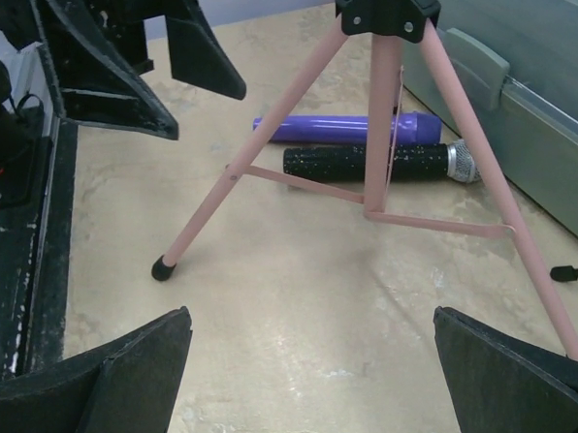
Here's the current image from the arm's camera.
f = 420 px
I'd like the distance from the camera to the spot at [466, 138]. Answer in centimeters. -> 26.6 centimeters
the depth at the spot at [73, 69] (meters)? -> 0.282 meters
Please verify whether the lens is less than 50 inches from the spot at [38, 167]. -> yes
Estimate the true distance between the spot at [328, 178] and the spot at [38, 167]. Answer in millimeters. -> 374 millimeters
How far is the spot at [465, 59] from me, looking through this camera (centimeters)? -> 42.9 centimeters
